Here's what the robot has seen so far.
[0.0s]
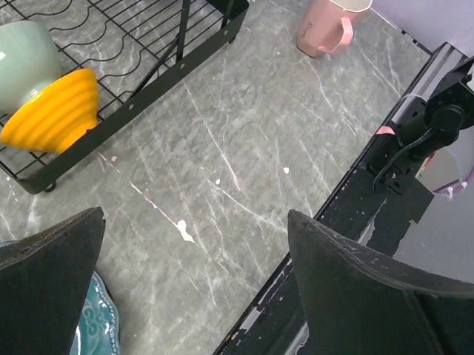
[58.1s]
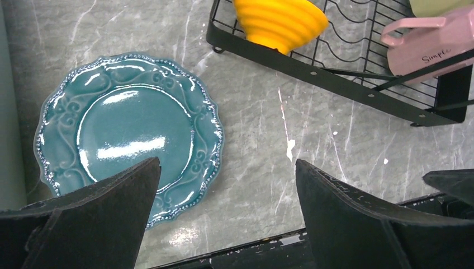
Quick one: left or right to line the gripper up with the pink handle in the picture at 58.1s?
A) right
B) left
A)

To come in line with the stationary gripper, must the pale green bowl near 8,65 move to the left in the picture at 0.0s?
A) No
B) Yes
A)

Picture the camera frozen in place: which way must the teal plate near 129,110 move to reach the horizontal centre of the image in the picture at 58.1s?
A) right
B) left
A)

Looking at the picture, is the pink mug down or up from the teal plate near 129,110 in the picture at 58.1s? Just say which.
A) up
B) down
A)

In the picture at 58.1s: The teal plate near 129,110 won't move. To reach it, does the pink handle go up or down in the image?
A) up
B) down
B)

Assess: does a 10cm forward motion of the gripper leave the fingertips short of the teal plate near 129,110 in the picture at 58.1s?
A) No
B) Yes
B)

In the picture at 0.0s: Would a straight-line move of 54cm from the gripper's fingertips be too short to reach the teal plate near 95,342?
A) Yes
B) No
B)

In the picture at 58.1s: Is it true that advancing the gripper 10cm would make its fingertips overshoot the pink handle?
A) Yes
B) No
B)

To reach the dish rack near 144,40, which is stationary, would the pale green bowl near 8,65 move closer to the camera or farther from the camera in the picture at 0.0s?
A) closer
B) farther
B)

